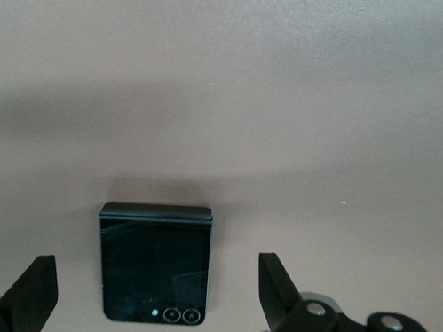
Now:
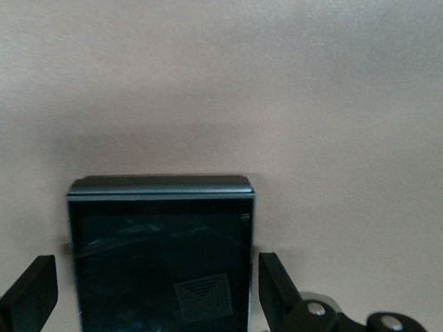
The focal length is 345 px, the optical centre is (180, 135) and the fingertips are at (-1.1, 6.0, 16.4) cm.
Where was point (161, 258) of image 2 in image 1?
[155, 255]
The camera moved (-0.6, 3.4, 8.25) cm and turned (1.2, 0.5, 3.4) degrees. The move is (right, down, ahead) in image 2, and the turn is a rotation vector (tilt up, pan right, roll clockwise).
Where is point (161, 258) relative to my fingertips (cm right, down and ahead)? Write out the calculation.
In image 1: (155, 255)
Lens distortion: small
Without the rotation = (155, 255) rotated by (-1.2, -0.5, -3.4) degrees = (159, 265)
Disparity in y = 265 - 258 = 7 px, too small to triangulate
Depth ~ 13.3 cm
Right of the camera = (x - centre x) * depth / focal length = (161 - 180) * 13.3 / 345 = -0.7 cm
Down from the camera = (y - centre y) * depth / focal length = (258 - 135) * 13.3 / 345 = 4.7 cm
From the fingertips = (right, down, depth) - fingertips = (-0.7, 4.7, 13.3) - (-1.1, 6.0, 16.4) = (0.4, -1.3, -3.1) cm
Is that point where the fingertips would close? maybe
